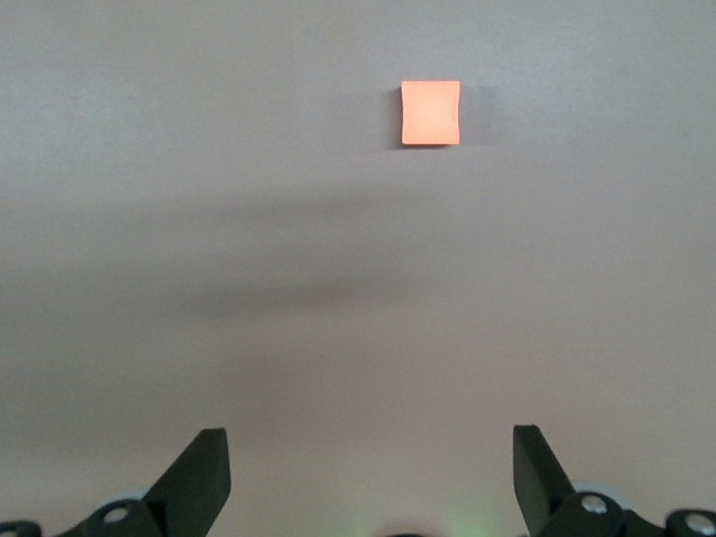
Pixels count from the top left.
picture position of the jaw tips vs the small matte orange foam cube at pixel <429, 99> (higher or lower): Lower
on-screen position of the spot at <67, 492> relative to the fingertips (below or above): Below
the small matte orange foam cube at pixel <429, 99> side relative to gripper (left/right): Right
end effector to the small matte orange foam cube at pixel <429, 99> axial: 0.362 m
